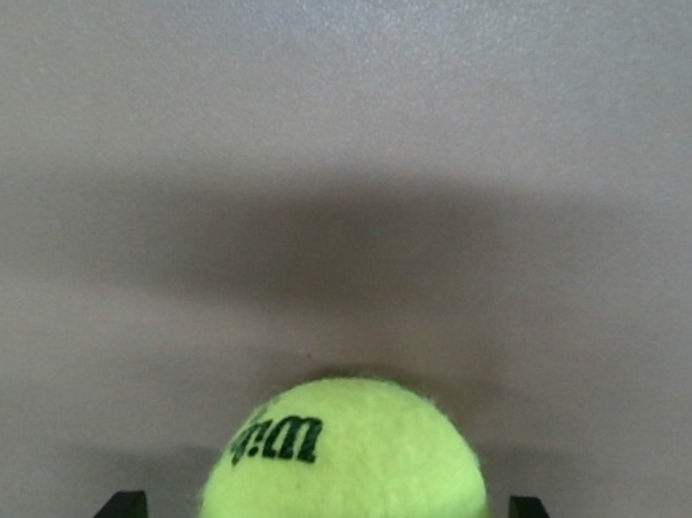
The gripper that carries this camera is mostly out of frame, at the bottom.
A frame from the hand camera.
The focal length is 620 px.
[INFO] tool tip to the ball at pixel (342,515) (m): 0.051
